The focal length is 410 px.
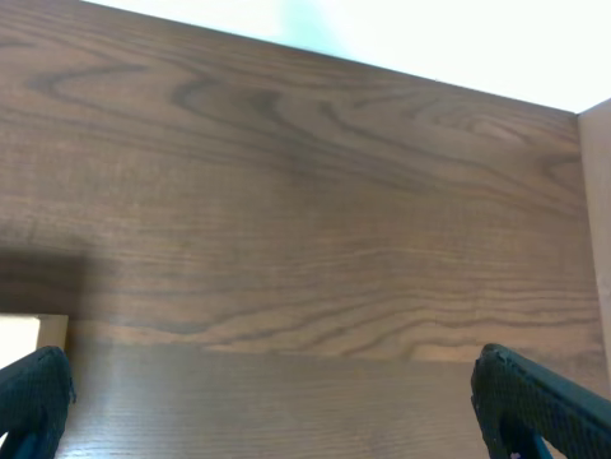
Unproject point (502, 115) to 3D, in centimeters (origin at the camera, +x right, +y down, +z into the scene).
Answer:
(26.4, -15.4, 58.0)

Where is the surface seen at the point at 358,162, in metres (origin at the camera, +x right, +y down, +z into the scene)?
(0.060, -0.078, 0.490)

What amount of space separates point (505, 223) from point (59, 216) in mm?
513

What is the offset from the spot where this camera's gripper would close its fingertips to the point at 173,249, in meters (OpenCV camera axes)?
(-0.122, -0.015, 0.305)

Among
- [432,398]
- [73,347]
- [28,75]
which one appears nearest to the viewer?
[73,347]

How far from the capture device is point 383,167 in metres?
0.500

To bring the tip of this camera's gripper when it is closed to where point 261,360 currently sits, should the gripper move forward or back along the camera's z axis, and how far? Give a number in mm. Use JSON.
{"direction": "forward", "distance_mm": 312}

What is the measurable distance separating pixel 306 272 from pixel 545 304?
1.027 feet

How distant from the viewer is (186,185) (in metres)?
0.417

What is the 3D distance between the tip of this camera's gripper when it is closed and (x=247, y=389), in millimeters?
328

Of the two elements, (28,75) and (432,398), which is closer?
(28,75)

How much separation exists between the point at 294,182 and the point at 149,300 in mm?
196

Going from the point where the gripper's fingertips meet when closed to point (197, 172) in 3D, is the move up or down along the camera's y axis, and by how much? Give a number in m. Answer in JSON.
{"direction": "up", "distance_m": 0.094}

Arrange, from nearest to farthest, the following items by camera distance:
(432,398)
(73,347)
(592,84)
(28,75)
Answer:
(73,347), (28,75), (432,398), (592,84)

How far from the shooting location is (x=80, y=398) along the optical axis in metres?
0.347

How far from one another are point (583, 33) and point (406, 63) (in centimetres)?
18.3

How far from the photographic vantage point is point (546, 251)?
0.554 meters

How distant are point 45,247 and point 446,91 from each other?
50.7 cm

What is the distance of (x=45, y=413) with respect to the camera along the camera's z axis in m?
0.082

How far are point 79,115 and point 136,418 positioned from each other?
29.8cm

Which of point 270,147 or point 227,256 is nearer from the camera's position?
point 227,256

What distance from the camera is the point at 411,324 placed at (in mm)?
469

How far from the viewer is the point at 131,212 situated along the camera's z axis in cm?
39.4

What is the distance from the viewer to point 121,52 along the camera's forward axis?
423 mm

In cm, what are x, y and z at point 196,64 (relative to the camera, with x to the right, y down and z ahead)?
(-12.1, -18.4, 44.9)

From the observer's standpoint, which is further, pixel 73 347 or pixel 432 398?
pixel 432 398

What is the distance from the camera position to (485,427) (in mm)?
95
